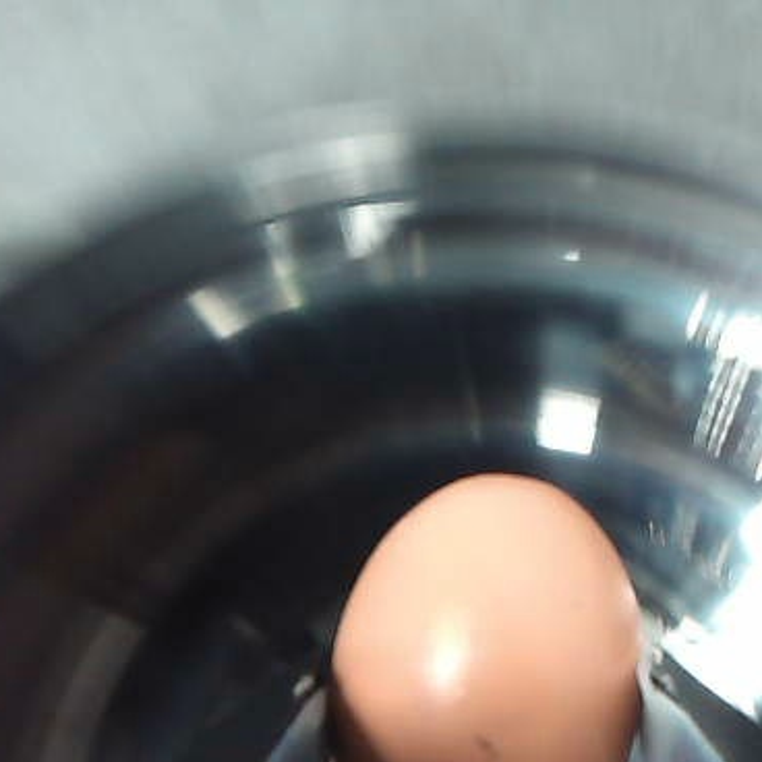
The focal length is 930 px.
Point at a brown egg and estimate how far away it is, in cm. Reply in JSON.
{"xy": [485, 698], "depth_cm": 10.5}
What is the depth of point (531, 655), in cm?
10.8
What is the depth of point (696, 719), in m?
0.107
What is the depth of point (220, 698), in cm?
22.7
